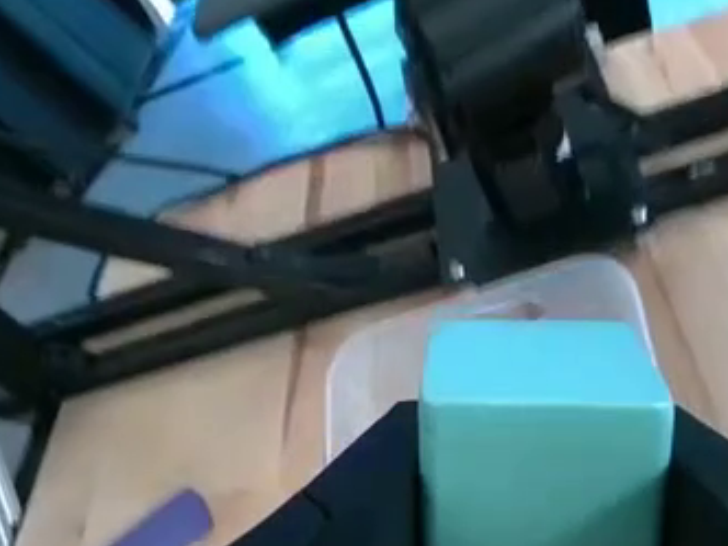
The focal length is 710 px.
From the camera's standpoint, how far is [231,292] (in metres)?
0.520

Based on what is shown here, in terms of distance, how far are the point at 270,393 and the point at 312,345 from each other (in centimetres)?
4.0

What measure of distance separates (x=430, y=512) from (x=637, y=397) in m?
0.027

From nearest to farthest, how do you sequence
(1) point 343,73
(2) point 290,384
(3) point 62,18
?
(2) point 290,384, (1) point 343,73, (3) point 62,18

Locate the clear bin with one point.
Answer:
[496, 305]

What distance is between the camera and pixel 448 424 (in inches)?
3.10

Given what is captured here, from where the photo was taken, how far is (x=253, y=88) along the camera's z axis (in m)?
0.731

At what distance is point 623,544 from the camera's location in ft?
0.256

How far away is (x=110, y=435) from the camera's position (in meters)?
0.486

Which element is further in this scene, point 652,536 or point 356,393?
point 356,393

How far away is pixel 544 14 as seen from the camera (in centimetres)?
31.3

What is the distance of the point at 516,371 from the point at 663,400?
1.7 centimetres

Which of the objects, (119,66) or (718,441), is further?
(119,66)

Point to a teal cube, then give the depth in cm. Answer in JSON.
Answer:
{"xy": [540, 461], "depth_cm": 7.7}

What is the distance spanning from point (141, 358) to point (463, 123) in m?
0.284

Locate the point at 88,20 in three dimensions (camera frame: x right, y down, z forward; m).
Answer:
(-0.925, -0.856, 2.590)

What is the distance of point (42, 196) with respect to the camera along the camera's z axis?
16.26 inches

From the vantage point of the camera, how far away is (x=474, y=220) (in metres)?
0.429

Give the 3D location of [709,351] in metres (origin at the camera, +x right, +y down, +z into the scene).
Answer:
(0.170, 0.039, 0.331)
